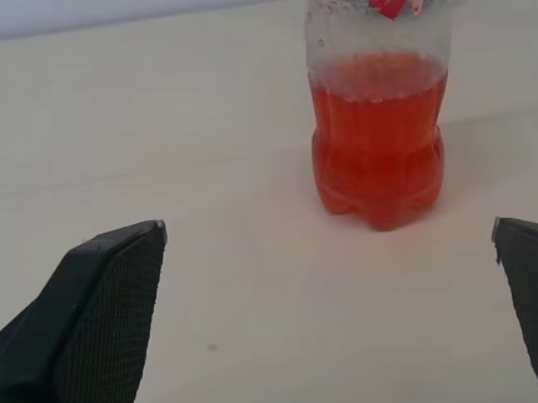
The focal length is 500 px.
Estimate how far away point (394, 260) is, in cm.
22.0
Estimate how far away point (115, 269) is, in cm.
7.5
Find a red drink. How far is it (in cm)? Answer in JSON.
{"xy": [379, 150], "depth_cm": 20.9}
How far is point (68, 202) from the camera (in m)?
0.282
